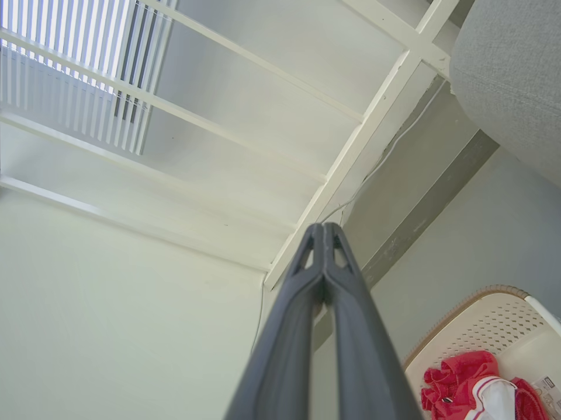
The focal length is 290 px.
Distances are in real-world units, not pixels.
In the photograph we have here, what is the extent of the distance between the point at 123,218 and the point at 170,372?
0.49m

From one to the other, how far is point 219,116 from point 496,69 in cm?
84.7

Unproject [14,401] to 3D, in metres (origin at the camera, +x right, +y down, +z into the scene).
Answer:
(-0.691, 0.498, 0.769)

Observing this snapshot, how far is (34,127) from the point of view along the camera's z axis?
2.435ft

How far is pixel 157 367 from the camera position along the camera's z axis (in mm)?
901

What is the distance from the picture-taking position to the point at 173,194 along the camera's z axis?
3.246 ft

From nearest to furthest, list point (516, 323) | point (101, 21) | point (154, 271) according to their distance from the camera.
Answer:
point (516, 323) → point (101, 21) → point (154, 271)

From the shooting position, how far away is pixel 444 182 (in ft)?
2.06

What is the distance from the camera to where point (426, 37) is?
0.59 metres

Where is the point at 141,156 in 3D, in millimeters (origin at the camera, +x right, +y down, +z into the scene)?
(-457, -179, 998)

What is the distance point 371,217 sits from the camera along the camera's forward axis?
33.16 inches

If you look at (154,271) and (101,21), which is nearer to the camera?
(101,21)

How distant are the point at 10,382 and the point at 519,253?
1231mm

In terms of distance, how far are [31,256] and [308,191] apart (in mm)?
859

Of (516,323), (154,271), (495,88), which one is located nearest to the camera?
(495,88)

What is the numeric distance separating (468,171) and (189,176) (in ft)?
2.87

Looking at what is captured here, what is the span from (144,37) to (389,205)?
75.2 centimetres

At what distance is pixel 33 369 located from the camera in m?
0.80

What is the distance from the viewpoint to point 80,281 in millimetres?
880

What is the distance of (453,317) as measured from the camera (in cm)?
39.1

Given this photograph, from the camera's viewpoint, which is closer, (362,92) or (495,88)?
(495,88)

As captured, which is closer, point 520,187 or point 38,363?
point 520,187

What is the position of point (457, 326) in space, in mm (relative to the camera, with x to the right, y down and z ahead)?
(267, 178, 399)
